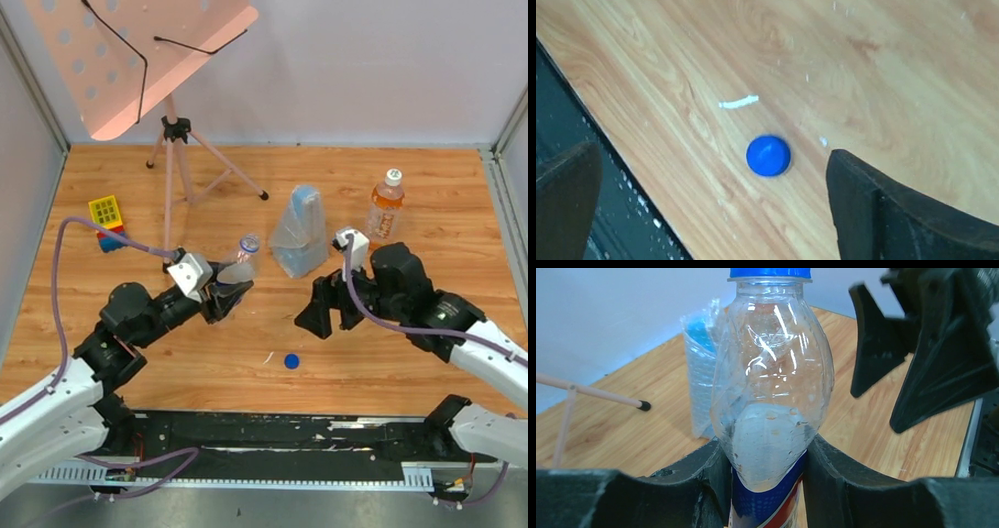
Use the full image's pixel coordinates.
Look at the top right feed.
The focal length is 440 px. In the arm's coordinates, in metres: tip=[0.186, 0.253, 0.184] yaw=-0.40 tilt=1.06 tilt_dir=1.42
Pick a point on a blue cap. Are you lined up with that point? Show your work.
Blue cap: pixel (768, 156)
Spot straight below the gripper: (824, 154)
Error right in the picture ≈ -0.036 m
Error up in the picture ≈ -0.001 m
Picture right, in the arm's axes = (cos(yaw), sin(yaw)) = (cos(-0.40), sin(-0.40)) = (0.921, -0.389)
Picture up, in the arm's axes = (-sin(yaw), cos(yaw)) = (0.389, 0.921)
Move = error right · picture right + error up · picture up = -0.036 · (0.921, -0.389) + (-0.001) · (0.389, 0.921) = (-0.034, 0.013) m
Goal = tip + move = (0.186, 0.253) + (-0.034, 0.013) = (0.152, 0.266) m
Distance to move = √((-0.034)² + 0.013²) = 0.036 m
Lined up (within 0.02 m)? 0.036 ≥ 0.02, so no
